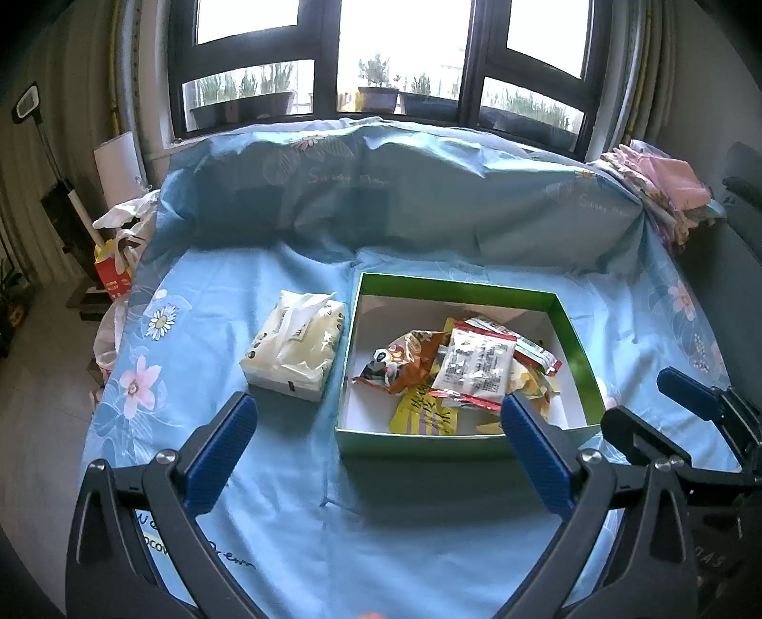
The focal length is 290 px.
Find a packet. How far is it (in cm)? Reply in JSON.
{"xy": [398, 366], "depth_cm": 27.5}
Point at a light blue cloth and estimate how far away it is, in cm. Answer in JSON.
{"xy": [260, 214], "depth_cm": 50.9}
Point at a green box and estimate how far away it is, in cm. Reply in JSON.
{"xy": [393, 306], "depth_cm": 37.7}
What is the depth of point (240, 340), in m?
0.344
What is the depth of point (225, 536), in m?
0.179
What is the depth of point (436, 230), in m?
0.527
